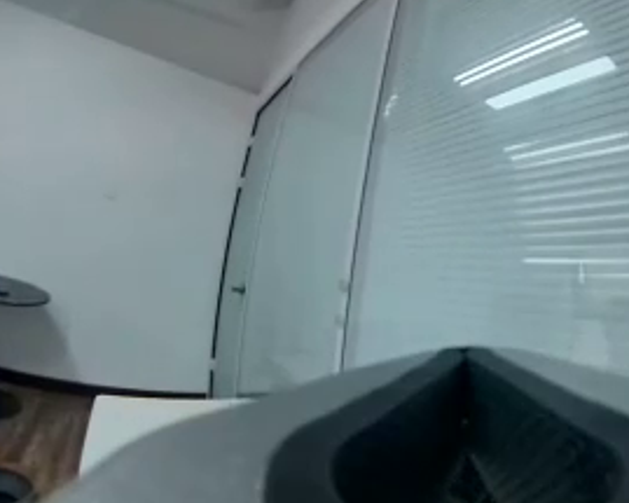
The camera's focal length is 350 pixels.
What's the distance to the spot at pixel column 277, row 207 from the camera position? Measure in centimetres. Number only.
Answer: 180.5
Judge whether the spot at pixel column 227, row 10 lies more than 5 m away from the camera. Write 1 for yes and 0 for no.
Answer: 0
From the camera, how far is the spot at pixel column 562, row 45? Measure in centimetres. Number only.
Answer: 47.5
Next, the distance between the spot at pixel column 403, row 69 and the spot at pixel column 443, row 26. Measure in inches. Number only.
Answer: 7.2
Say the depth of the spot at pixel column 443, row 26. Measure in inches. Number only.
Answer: 32.7
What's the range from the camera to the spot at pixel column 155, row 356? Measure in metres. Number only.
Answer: 2.537
